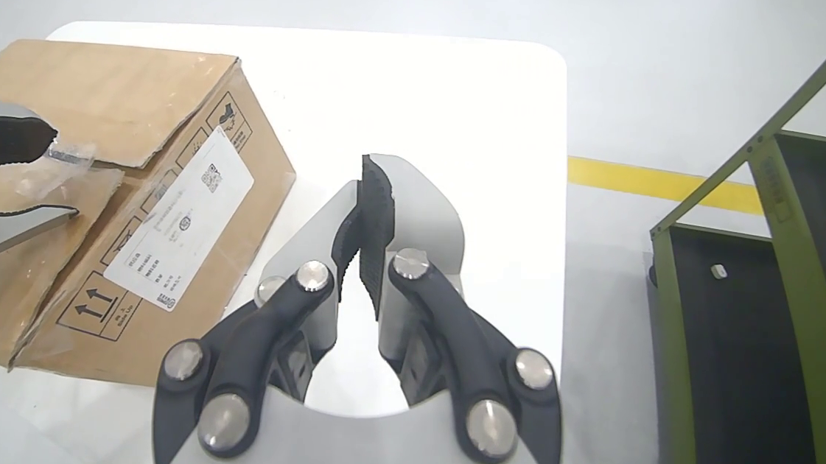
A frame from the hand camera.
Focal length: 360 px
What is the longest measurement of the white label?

12.8 cm.

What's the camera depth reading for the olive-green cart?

73.2 cm.

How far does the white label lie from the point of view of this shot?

27.1 cm.

